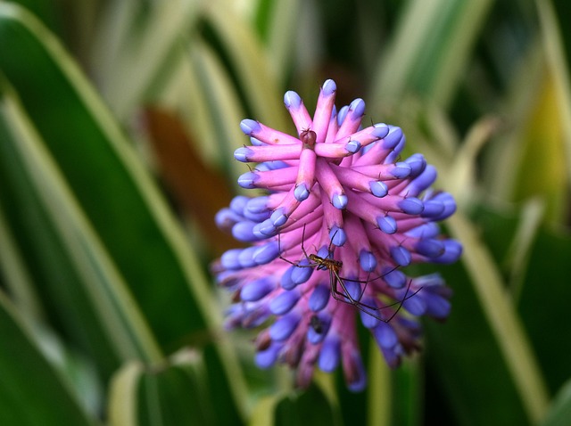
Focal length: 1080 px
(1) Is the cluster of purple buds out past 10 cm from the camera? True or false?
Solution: True
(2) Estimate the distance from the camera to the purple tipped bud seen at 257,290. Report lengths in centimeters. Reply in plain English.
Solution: From where the picture was taken, the purple tipped bud seen at 257,290 is about 24.6 cm away.
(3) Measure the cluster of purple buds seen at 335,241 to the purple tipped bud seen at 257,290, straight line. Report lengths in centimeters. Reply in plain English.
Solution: As the crow flies, the cluster of purple buds seen at 335,241 to the purple tipped bud seen at 257,290 is 3.6 cm.
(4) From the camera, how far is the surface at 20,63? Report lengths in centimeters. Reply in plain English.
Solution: The picture puts the surface at 20,63 at a depth of 36.3 cm.
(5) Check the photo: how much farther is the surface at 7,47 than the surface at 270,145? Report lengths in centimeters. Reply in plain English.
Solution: The camera's distance to the surface at 7,47 is greater than its distance to the surface at 270,145 by 13.7 cm.
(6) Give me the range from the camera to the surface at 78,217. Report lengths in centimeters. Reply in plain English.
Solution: Relative to the camera, the surface at 78,217 sits at a depth of 36.6 cm.
